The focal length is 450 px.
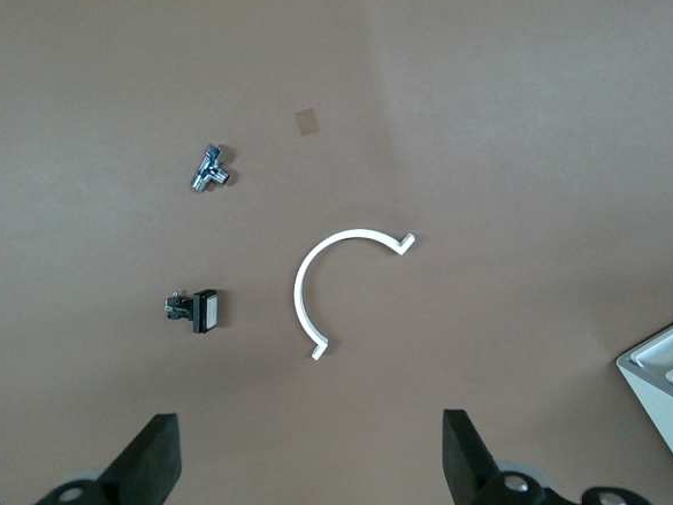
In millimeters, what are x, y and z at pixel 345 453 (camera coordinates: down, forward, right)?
(273, 602, 13)

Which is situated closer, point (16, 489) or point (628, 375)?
point (628, 375)

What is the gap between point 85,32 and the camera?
54.4cm

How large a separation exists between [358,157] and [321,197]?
6.8cm

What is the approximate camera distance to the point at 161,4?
1.762 ft

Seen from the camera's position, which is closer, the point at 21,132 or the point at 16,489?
the point at 21,132

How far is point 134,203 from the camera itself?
0.57 metres

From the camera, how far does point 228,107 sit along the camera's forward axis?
55.0cm

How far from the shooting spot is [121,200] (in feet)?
1.87

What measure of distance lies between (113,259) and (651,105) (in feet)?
2.30

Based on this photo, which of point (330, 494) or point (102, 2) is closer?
point (102, 2)

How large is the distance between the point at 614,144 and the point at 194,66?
52.5 cm

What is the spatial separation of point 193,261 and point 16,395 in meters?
0.31

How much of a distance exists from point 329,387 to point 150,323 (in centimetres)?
25.1

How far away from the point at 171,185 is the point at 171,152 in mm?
41

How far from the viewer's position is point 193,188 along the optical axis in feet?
1.80

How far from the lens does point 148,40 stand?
1.781 feet

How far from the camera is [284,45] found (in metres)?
0.54

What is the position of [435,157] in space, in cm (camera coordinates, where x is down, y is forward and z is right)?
(-11.8, 55.0, 12.2)

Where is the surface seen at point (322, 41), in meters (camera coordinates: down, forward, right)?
(-0.255, 0.537, -0.017)

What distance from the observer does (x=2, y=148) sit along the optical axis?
564 mm

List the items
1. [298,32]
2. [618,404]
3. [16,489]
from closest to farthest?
1. [298,32]
2. [618,404]
3. [16,489]

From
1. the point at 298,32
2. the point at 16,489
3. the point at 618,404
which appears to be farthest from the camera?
the point at 16,489
